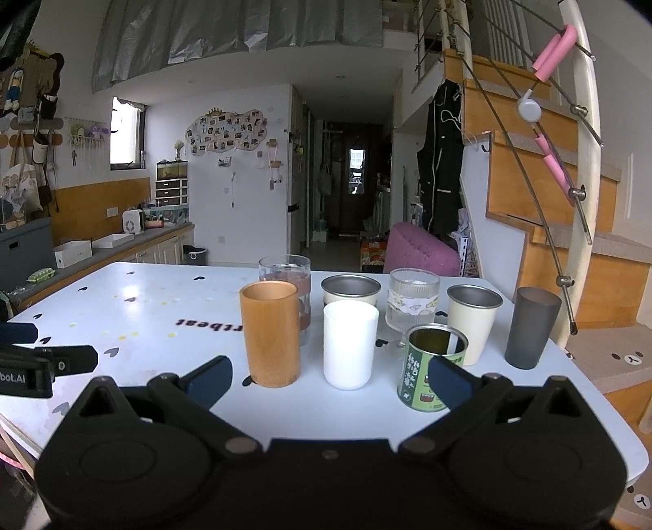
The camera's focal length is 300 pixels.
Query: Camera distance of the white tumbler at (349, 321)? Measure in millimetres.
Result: approx. 323 mm
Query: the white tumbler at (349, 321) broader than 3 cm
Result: yep
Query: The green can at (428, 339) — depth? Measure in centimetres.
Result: approx. 36.0 cm
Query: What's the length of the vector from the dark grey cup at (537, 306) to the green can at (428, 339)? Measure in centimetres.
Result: approx. 16.8 cm
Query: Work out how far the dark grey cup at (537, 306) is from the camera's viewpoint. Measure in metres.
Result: approx. 0.350 m
